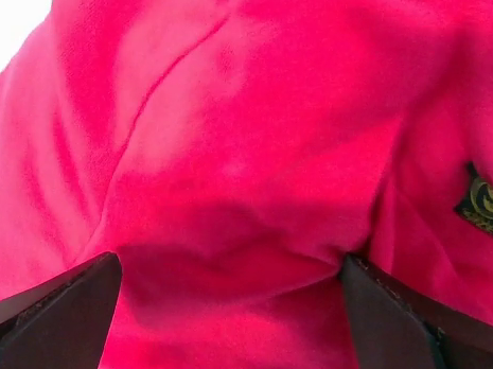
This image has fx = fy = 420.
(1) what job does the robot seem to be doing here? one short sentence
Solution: It seems to be handling or folding a bright pinkish-red piece of cloth.
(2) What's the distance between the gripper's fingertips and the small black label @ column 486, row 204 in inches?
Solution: Approx. 3.3 in.
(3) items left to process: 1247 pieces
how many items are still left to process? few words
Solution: 1247 pieces
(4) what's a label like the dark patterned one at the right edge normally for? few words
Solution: showing brand or size
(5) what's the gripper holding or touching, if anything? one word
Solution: fabric
